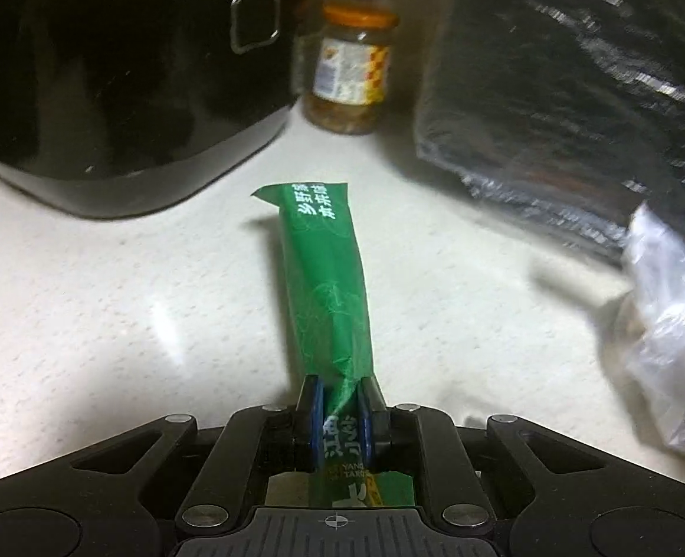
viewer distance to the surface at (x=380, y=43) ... 328 millimetres
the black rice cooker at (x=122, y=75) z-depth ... 185 millimetres
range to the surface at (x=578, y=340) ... 241 millimetres
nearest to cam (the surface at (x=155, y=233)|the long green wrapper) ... The long green wrapper
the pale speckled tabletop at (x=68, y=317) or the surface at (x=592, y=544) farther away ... The pale speckled tabletop at (x=68, y=317)
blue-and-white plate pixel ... No blue-and-white plate in view
